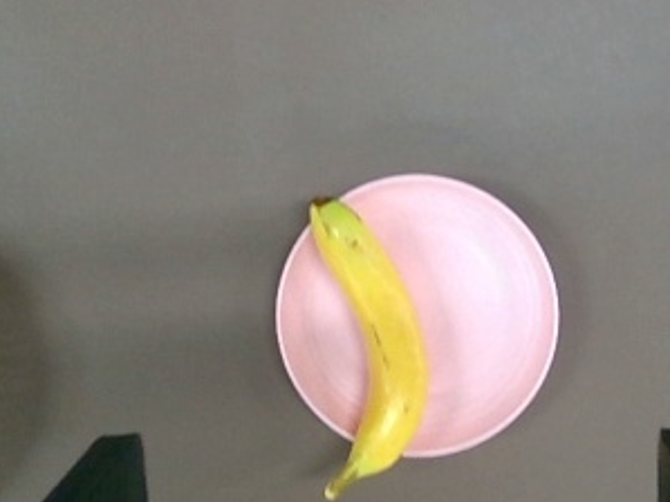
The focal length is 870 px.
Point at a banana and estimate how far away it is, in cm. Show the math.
Position in the image: (397, 368)
Edge pixels: (364, 222), (378, 470)
Size in the image = √((378 − 364)² + (470 − 222)²) = 248 px
True size ≈ 17.0 cm
Distance = focal length × true size / size in the image = 870 × 17.0 / 248 = 59.6 cm
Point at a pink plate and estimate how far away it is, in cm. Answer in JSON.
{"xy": [478, 274], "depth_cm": 62.3}
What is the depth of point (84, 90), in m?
0.625
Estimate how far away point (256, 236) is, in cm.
62.8
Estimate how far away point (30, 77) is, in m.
0.624
